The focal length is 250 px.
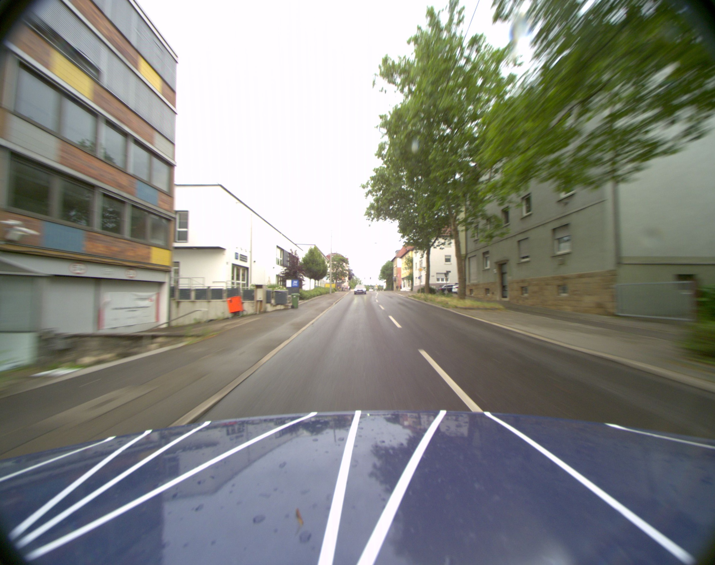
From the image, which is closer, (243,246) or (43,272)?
(43,272)

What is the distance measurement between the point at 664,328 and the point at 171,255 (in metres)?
23.8

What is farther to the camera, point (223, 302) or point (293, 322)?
point (223, 302)

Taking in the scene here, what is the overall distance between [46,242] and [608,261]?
2326 centimetres

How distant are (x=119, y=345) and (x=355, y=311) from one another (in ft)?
33.6

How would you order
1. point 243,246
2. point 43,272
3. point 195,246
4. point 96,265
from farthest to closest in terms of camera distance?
point 243,246
point 195,246
point 96,265
point 43,272

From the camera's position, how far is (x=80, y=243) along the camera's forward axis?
10384mm

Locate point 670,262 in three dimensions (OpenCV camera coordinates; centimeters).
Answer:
(1430, -104, 1152)

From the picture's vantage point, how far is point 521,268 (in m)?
18.0

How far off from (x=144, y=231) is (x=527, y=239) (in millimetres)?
24866

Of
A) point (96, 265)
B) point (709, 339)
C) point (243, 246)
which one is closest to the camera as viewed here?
point (709, 339)

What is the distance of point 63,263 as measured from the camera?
9.95 meters

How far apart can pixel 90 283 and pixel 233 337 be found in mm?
9044

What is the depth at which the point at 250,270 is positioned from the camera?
26.5m

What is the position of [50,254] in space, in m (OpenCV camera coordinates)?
(-11.53, -1.14, 9.38)

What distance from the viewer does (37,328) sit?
7.62 m

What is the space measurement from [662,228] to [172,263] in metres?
25.9

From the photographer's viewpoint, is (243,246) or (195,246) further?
(243,246)

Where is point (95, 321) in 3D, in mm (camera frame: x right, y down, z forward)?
(-12089, 1672, 11535)

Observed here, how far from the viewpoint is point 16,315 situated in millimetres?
8969

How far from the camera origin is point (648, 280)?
1143cm

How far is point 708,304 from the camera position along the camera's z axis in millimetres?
8471

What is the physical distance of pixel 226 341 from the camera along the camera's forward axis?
24.4ft
